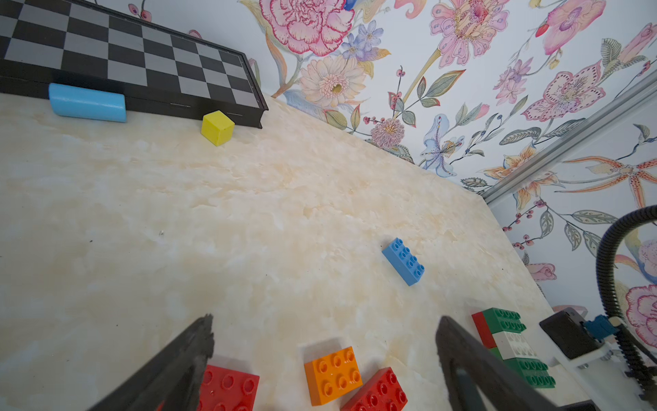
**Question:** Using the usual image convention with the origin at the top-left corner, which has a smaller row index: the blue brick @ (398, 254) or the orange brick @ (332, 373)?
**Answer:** the blue brick

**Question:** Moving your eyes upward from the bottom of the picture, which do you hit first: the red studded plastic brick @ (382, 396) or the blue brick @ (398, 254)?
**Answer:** the red studded plastic brick

